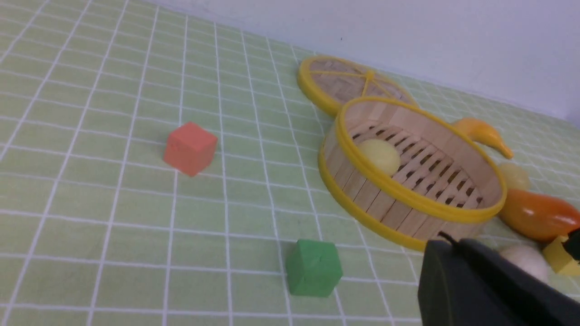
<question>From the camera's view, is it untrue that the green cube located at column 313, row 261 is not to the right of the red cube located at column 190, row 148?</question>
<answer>Yes.</answer>
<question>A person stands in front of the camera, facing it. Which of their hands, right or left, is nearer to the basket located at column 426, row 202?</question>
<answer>Left.</answer>
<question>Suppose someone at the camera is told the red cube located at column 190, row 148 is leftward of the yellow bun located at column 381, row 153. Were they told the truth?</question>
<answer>Yes.</answer>
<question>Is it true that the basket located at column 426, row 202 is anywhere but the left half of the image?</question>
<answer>Yes.</answer>
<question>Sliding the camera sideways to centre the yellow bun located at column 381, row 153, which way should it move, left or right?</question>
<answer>Right.</answer>
